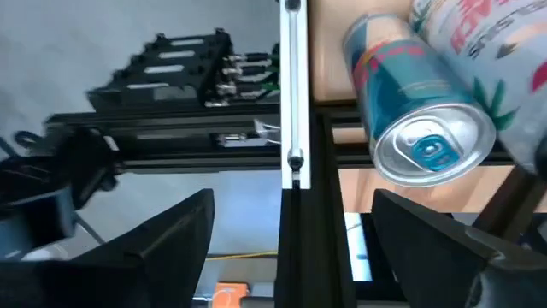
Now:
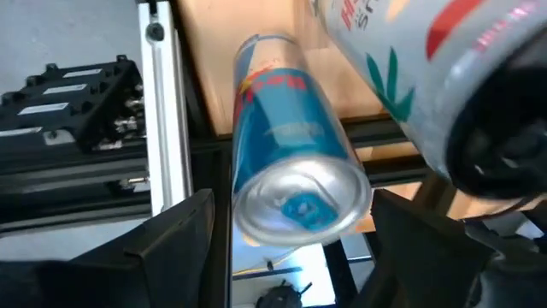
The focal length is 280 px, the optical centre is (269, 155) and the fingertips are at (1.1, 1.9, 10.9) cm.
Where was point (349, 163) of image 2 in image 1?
[479, 110]
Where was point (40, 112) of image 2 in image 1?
[163, 71]
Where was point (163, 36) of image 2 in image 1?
[300, 6]
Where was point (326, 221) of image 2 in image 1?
[448, 162]
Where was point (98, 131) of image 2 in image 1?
[206, 91]
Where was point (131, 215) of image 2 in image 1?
[223, 166]
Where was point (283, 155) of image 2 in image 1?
[419, 105]
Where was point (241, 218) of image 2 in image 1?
[377, 159]
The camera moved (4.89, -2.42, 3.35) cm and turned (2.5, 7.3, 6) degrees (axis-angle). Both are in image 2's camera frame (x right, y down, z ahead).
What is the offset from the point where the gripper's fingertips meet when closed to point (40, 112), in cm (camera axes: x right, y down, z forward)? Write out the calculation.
Same point in image 1: (163, 71)
Lens distortion: small
Corrected for the turn = (163, 71) rotated by (-2.5, -7.3, -6) degrees = (113, 93)
Shift in x = 113 - 40 = 73 px
Pixels from centre = 113 - 269 = -156 px
Depth = (focal length × move right - pixels from centre × move ahead) / shift = (280 × 4.89 - (-156) × 3.35) / 73 = (1369.2 - (-522.6)) / 73 = 1891.8 / 73 = 25.9 cm
Right of the camera ≈ -21.5 cm
Down from the camera ≈ -4.0 cm
Offset = (right, down, depth) - fingertips = (-21.5, -4.0, 25.9) - (1.1, 1.9, 10.9) = (-22.6, -5.9, 15.0) cm
Between the fingers? no
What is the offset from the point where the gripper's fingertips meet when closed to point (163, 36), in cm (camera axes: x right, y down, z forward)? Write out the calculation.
Same point in image 1: (300, 6)
Lens distortion: small
Corrected for the turn = (300, 6) rotated by (-2.5, -7.3, -6) degrees = (249, 21)
Shift in x = 249 - 163 = 86 px
Pixels from centre = 249 - 269 = -20 px
Depth = (focal length × move right - pixels from centre × move ahead) / shift = (280 × 4.89 - (-20) × 3.35) / 86 = (1369.2 - (-67)) / 86 = 1436.2 / 86 = 16.7 cm
Right of the camera = (x - centre x) × depth / focal length = (163 - 269) × 16.7 / 280 = -6.3 cm
Down from the camera = (y - centre y) × depth / focal length = (36 - 155) × 16.7 / 280 = -7.1 cm
Offset = (right, down, depth) - fingertips = (-6.3, -7.1, 16.7) - (1.1, 1.9, 10.9) = (-7.4, -9.0, 5.8) cm
Between the fingers? no
